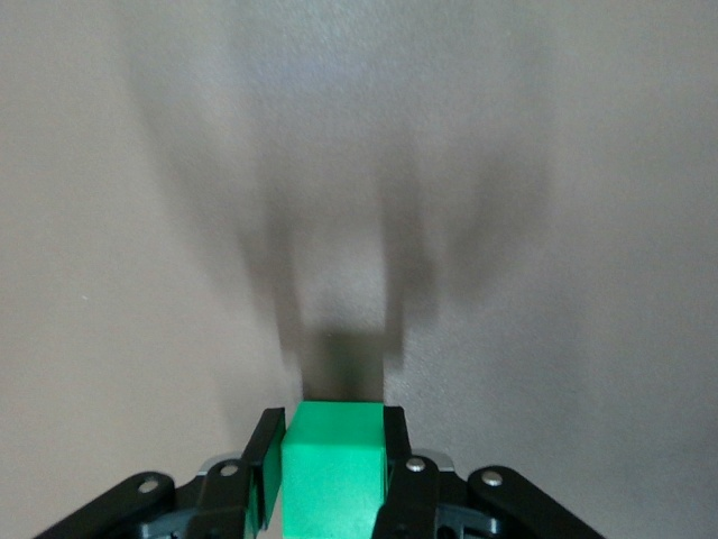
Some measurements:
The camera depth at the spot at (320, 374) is 183 millimeters.
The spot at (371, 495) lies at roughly 139 millimeters from the camera.
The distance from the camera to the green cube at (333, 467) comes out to 139 millimeters.
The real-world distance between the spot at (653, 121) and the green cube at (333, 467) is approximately 158 millimeters.
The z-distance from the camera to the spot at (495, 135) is 151 millimeters.
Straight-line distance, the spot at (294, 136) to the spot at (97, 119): 72 millimeters.
